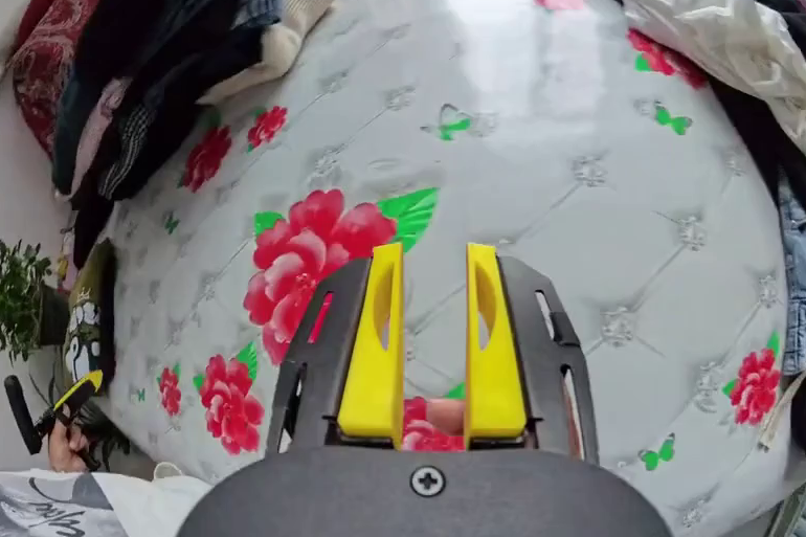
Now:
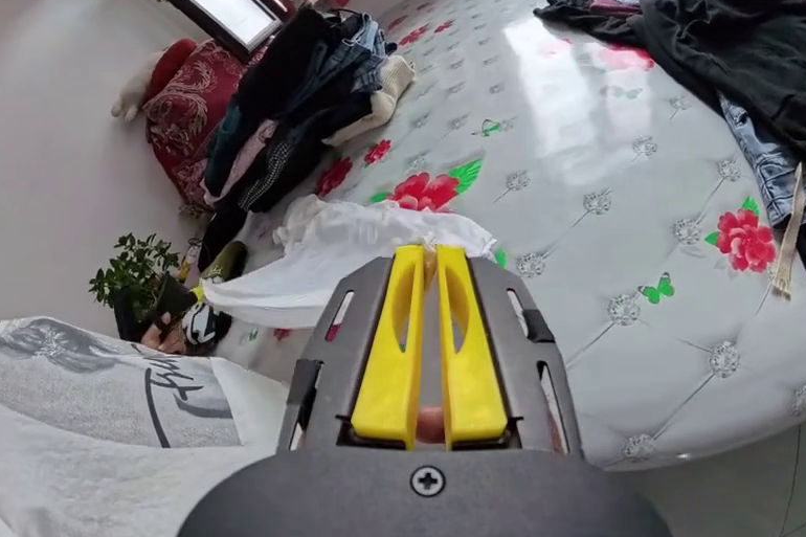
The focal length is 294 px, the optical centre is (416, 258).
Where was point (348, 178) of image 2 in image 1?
[224, 167]
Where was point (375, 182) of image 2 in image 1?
[259, 187]
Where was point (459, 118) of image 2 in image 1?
[399, 90]
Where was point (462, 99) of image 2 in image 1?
[406, 55]
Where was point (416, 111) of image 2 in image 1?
[330, 60]
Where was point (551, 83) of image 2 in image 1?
[560, 62]
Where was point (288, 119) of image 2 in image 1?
[142, 74]
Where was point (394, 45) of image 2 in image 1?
out of view
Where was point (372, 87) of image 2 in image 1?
[264, 20]
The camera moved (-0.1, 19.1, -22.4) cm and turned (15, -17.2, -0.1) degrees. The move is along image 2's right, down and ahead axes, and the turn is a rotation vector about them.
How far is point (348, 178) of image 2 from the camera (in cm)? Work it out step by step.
In image 1: (224, 167)
Lens distortion: too large to triangulate
Depth ≈ 79.1 cm
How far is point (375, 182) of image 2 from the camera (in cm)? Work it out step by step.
In image 1: (259, 187)
Lens distortion: too large to triangulate
Depth ≈ 69.7 cm
